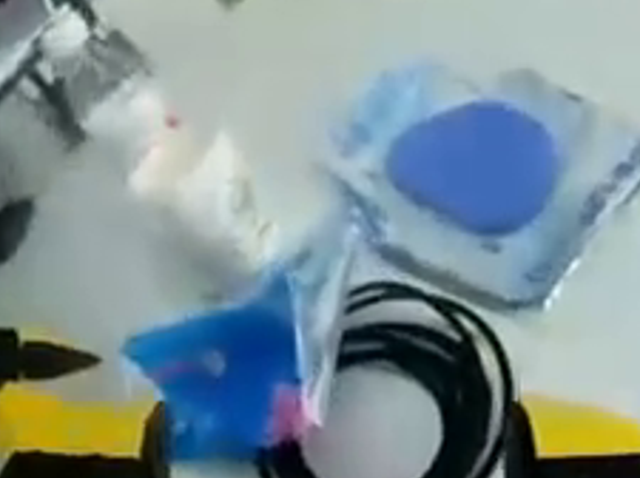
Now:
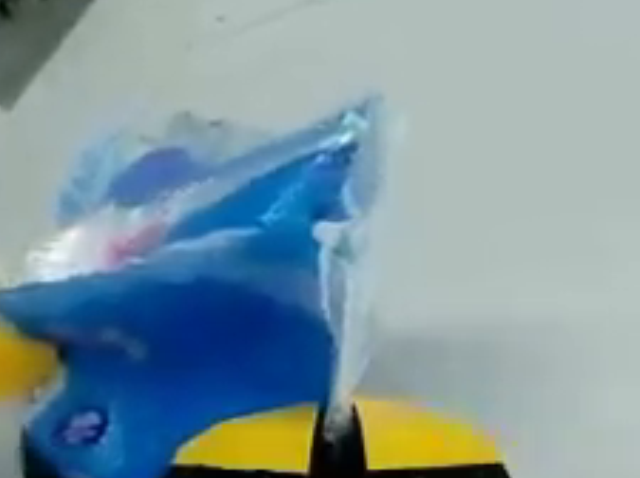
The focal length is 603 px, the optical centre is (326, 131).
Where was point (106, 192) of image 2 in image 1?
[409, 130]
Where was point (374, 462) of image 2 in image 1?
on the gripper
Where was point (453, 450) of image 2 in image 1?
on the gripper
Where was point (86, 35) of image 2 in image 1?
out of view
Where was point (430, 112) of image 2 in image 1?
out of view
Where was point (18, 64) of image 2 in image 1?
out of view
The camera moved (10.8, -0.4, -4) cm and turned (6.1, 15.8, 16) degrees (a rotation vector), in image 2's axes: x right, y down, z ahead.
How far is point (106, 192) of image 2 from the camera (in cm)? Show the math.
In image 1: (409, 130)
Lens distortion: too large to triangulate
Depth by eye ~ 40.2 cm
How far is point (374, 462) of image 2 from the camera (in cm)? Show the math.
In image 1: it moves with the camera, so can't triangulate
Depth by eye ~ 8.0 cm
